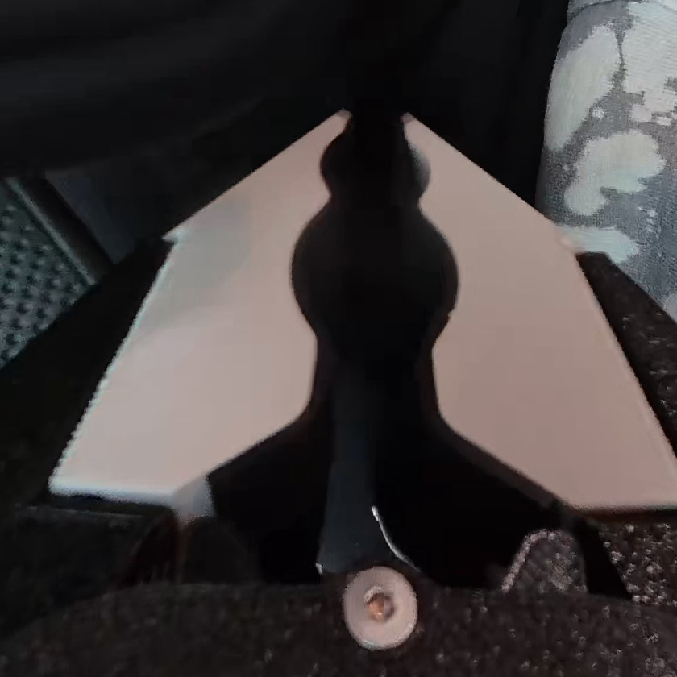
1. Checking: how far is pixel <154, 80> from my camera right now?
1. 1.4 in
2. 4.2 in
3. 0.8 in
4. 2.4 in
4. 2.4 in
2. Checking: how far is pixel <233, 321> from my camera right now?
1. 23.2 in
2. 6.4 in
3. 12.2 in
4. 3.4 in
4. 3.4 in
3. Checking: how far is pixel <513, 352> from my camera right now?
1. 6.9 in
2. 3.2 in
2. 3.2 in
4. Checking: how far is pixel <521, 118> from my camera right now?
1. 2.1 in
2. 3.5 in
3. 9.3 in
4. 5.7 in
4. 5.7 in
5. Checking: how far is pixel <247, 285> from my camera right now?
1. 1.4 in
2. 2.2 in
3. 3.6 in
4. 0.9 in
3. 3.6 in
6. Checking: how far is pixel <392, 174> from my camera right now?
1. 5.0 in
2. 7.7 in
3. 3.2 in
1. 5.0 in
